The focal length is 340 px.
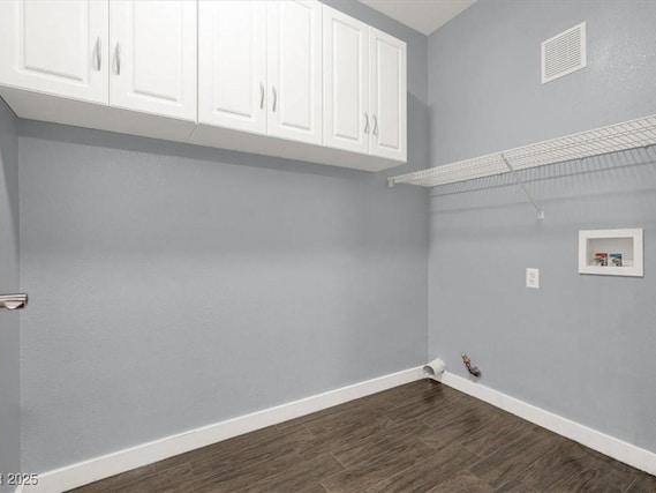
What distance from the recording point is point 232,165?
1977mm

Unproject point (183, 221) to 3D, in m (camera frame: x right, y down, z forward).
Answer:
(-0.75, -0.13, 1.84)

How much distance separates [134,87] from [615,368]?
102 inches

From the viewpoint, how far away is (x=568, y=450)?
1.73 meters

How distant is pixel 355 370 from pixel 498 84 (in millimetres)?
2151

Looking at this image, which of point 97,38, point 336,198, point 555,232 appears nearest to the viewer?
point 97,38

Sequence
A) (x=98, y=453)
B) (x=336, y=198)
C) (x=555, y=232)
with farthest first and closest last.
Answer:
(x=336, y=198) > (x=555, y=232) > (x=98, y=453)

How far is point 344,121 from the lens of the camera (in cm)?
197

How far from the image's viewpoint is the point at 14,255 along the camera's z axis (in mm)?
1444

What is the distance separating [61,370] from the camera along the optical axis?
158cm

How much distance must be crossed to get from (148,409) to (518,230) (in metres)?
2.32

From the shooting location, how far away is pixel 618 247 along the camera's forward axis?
169 centimetres

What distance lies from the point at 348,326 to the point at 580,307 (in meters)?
1.36

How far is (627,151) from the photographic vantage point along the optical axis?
1.65 m

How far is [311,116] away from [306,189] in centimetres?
49

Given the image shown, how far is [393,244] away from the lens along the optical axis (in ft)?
8.48

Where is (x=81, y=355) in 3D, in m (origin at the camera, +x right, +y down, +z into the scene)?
(-1.12, 0.49, 1.62)

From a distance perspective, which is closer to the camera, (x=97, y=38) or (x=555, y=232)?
(x=97, y=38)

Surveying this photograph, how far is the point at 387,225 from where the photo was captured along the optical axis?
2.56m

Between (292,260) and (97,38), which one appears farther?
(292,260)

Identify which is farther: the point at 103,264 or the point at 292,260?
the point at 292,260

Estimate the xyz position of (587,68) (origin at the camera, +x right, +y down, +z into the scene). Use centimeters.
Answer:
(138, -95, 178)

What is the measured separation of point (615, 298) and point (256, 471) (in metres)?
1.96
